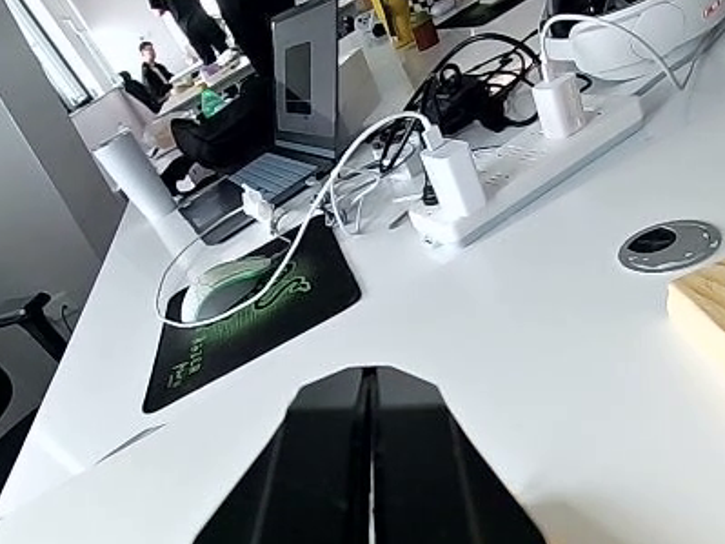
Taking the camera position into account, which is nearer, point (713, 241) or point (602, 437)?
point (602, 437)

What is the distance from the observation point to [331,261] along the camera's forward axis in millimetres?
612

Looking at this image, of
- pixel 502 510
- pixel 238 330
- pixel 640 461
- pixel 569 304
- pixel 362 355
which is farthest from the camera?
pixel 238 330

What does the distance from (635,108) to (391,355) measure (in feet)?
1.08

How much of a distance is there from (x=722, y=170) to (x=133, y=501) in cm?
49.9

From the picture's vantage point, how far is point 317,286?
1.880 feet

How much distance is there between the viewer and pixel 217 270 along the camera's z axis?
2.117 ft

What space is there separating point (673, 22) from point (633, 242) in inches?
12.85

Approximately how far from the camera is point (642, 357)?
11.82 inches

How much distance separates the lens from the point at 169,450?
1.409ft

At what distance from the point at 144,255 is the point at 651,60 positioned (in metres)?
0.81

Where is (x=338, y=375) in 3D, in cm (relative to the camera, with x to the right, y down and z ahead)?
(-0.4, 1.8, 9.3)

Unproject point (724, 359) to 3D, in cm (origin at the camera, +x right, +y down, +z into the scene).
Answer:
(17.6, 4.3, 26.5)

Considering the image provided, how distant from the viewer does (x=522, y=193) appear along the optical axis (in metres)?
0.50

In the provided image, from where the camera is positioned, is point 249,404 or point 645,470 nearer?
point 645,470

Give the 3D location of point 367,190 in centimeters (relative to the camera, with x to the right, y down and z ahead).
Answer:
(0.7, -9.9, 69.7)

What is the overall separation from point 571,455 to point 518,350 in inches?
3.70

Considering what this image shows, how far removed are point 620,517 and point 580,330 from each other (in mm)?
134

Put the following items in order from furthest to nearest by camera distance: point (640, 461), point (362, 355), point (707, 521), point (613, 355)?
1. point (362, 355)
2. point (613, 355)
3. point (640, 461)
4. point (707, 521)

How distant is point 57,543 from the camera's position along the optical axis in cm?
39.3

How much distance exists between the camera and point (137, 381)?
0.58 meters

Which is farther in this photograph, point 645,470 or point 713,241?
point 713,241

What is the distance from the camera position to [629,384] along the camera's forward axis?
28.8 cm
